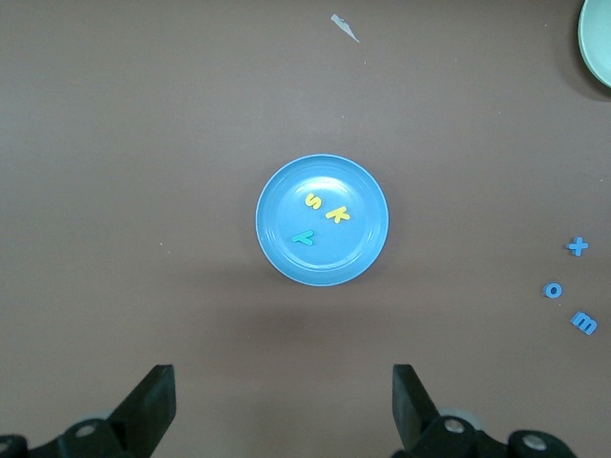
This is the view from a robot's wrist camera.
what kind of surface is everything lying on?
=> it's all on a plain, flat grayish-brown surface.
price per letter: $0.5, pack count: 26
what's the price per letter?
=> the price per letter is $0.5.
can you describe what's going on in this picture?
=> a round blue plate sits near the middle with two yellow letters and a teal one on it, and a few small blue pieces lie off to the right. part of a pale green dish shows in the top right corner, and there's a small pale scrap near the top. two dark gripper fingers reach in from the bottom.
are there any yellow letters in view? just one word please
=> yes
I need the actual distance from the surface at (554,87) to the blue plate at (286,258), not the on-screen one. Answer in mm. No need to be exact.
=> 479 millimeters
